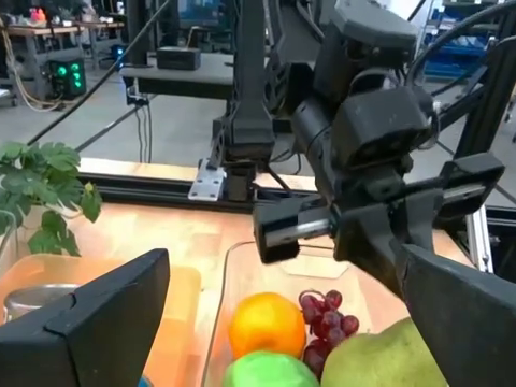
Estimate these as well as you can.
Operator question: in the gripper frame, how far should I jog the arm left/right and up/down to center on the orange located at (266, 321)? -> right by 4 millimeters; down by 149 millimeters
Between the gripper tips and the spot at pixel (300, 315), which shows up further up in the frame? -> the gripper tips
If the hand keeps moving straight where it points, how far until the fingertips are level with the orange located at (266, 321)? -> 150 millimeters
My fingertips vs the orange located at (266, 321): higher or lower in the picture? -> higher
